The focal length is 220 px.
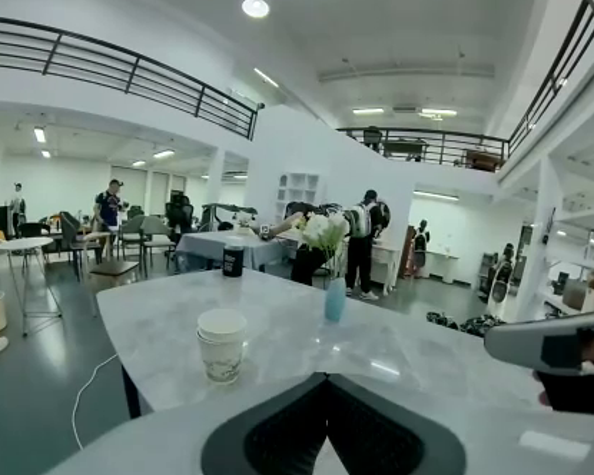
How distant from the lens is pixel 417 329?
1.799 ft

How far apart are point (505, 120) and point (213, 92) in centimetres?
711.0

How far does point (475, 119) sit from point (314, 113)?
5259 mm

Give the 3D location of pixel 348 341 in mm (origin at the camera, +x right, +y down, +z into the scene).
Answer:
(120, 248, 468)

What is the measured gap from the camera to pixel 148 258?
3482mm

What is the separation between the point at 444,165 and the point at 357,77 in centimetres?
399.7

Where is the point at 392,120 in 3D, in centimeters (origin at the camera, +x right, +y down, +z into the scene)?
(313.2, -409.2, 663.8)

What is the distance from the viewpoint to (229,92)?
15.811 feet

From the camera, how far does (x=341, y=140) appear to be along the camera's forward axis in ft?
13.410

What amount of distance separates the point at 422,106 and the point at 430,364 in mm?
8258

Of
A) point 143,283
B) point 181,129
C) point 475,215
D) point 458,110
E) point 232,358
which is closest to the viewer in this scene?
point 232,358

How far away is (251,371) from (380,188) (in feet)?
12.754

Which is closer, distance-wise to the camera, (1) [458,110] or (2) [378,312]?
(2) [378,312]

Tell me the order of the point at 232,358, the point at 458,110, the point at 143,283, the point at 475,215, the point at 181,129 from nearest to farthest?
1. the point at 232,358
2. the point at 143,283
3. the point at 181,129
4. the point at 475,215
5. the point at 458,110

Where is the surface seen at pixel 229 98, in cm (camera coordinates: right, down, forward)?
(-161.8, -327.1, 471.1)

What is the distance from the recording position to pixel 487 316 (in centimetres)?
214.4

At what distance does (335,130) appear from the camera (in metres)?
4.162

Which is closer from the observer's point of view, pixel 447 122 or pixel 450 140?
pixel 450 140

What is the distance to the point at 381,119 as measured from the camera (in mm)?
6813

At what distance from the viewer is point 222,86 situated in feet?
15.181

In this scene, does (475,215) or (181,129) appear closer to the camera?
(181,129)

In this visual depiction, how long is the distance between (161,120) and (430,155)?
582.4 centimetres

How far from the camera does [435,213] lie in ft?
16.094
